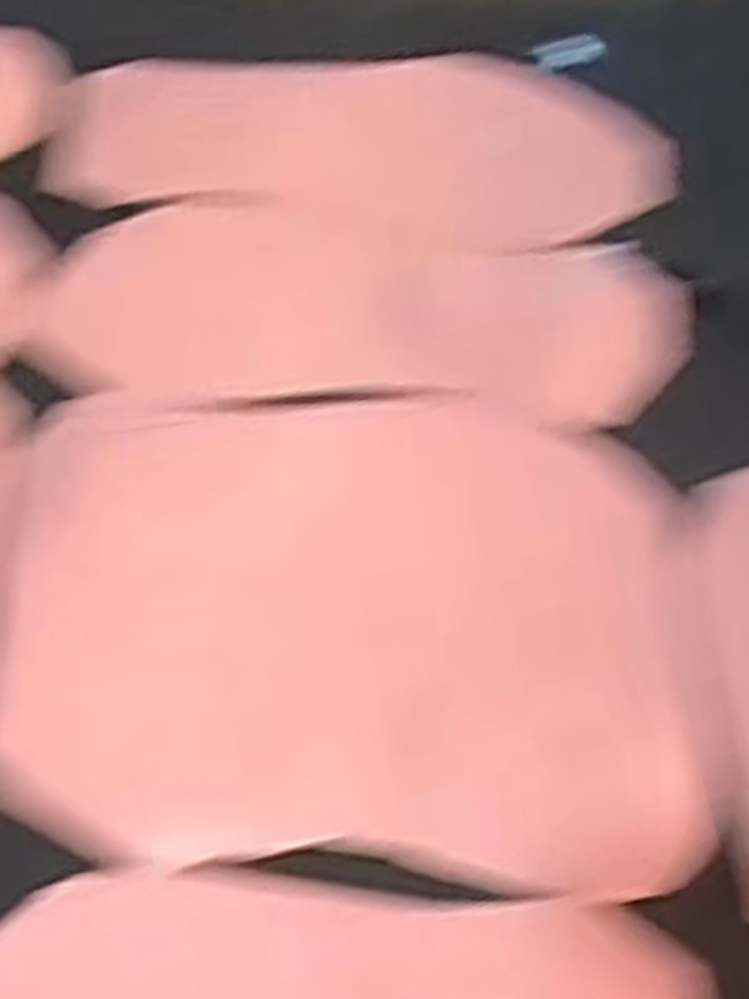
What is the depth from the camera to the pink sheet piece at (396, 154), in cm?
60.7
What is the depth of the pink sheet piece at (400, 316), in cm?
57.3
